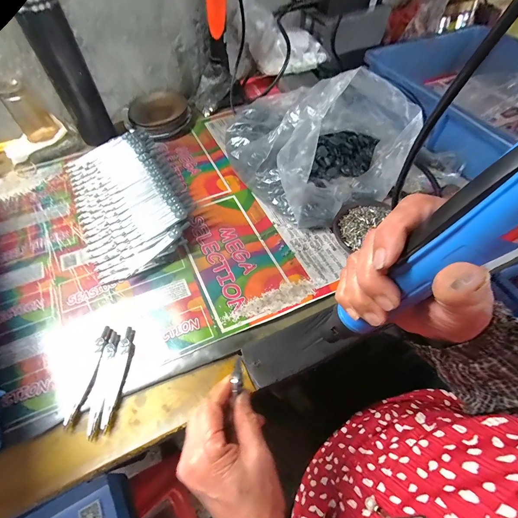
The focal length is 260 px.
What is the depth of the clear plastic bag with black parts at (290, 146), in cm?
40.4
